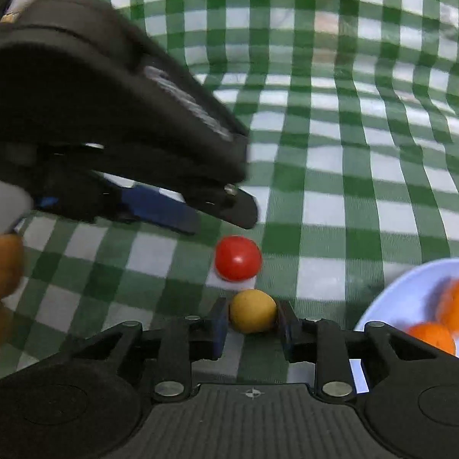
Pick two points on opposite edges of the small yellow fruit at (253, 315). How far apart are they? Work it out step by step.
Actual size: about 2.3 cm
Edge pixels: (253, 289), (253, 333)
Apparent size = 333 - 289 = 44 px
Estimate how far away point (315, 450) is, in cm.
3.9
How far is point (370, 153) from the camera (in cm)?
25.9
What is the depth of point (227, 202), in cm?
12.9
